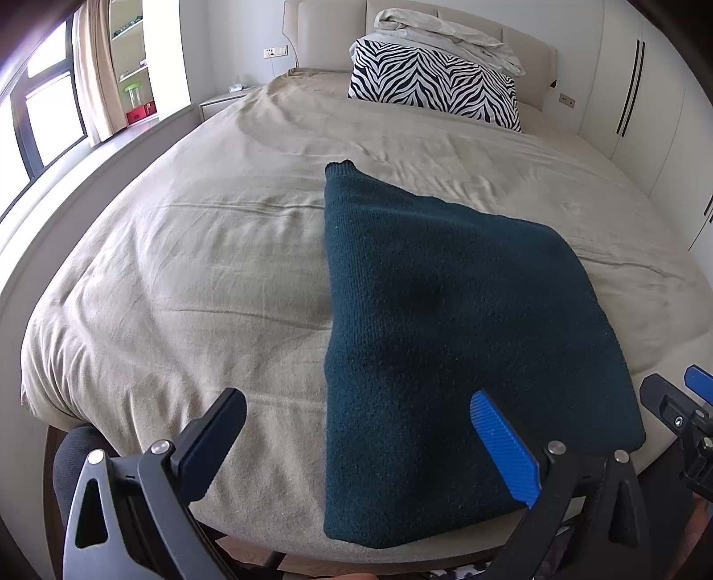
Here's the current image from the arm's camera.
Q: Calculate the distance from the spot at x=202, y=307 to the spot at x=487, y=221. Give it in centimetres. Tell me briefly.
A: Close to 26.8 centimetres.
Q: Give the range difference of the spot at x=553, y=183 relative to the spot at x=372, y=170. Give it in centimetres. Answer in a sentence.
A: It's 5.8 centimetres deeper.
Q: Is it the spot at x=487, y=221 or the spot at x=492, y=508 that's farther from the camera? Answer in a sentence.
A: I think the spot at x=487, y=221.
